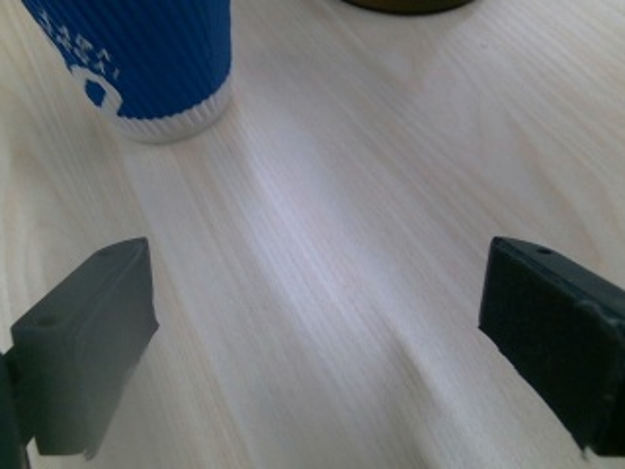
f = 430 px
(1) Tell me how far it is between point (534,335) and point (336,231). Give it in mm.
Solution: 82
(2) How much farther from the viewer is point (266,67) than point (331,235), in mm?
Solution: 38
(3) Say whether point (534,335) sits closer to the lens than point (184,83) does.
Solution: yes
